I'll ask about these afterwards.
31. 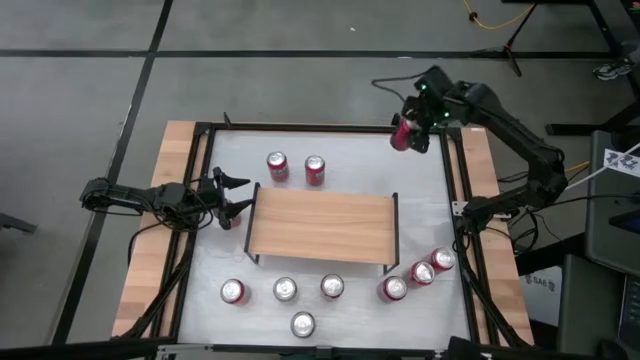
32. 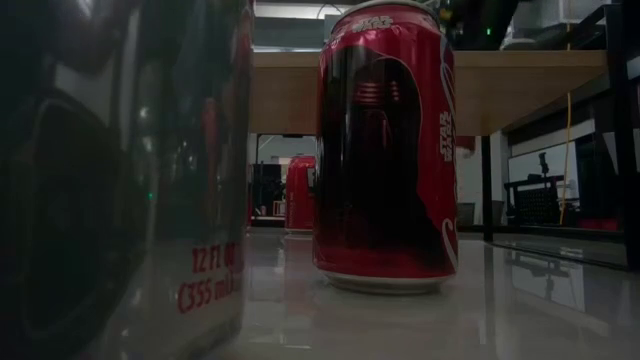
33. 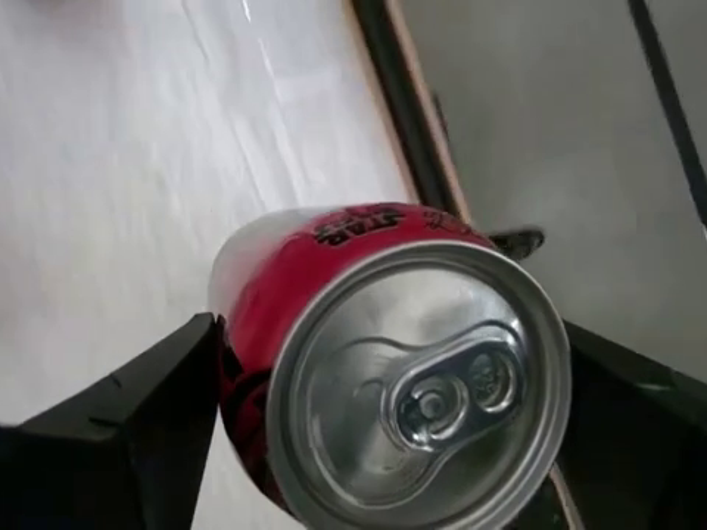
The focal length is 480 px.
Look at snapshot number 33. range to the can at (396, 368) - 84 mm
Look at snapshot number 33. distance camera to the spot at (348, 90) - 369 mm
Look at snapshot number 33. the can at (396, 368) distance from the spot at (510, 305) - 24 mm
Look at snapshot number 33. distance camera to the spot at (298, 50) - 362 mm
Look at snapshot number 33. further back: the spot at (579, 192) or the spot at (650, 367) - The spot at (579, 192)
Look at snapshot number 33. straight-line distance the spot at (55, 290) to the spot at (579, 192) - 1288 mm
